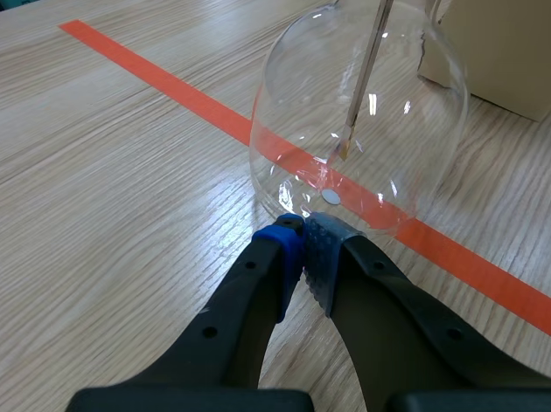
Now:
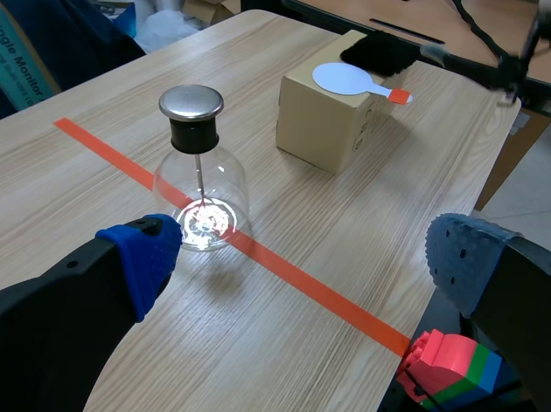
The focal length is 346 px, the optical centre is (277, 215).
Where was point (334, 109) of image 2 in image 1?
out of view
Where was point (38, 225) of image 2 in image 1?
[16, 179]
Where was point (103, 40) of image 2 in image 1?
out of view
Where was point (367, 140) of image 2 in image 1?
out of view
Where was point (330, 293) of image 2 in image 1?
out of view
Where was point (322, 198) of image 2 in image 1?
[528, 158]
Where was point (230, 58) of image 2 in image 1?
out of view
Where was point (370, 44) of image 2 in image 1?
out of view
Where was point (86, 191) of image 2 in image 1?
[106, 125]
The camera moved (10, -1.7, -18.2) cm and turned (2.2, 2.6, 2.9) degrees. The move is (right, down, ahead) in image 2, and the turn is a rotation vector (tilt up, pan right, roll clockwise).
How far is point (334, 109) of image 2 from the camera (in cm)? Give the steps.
Match in image 1: out of view, so can't triangulate
Estimated depth ≈ 38.0 cm
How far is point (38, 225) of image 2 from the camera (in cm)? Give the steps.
Match in image 1: (16, 179)
Lens distortion: small
Corrected for the turn = (16, 179) rotated by (-2.2, -2.6, -2.9) degrees = (-10, 205)
Shift in x = -10 - 38 = -48 px
Pixels from centre = -10 - 277 = -287 px
Depth = (focal length · move right - pixels from centre · move ahead) / shift = (346 · 10 - (-287) · (-18.2)) / (-48) = (3460 - 5223.4) / (-48) = -1763.4 / (-48) = 36.7 cm
